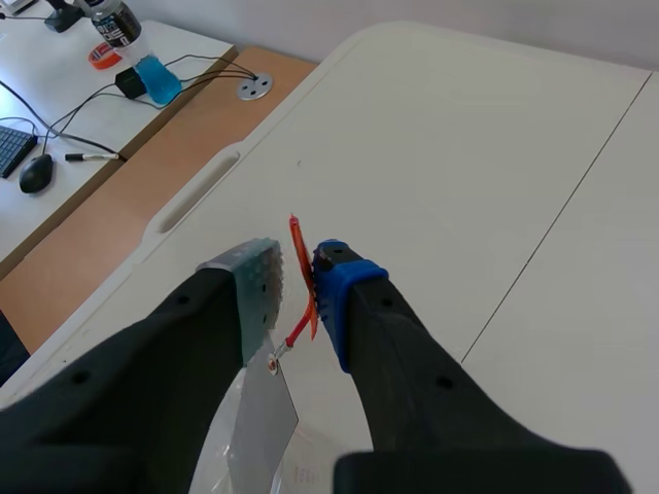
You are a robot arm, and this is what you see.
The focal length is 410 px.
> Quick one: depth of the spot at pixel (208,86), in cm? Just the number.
84.5
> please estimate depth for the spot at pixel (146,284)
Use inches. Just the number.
13.3
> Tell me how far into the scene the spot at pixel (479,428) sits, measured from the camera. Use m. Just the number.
0.055
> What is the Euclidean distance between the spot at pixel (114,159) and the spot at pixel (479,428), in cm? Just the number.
88.6
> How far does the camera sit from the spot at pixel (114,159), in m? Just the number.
0.789
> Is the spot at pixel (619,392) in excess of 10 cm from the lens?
Yes.
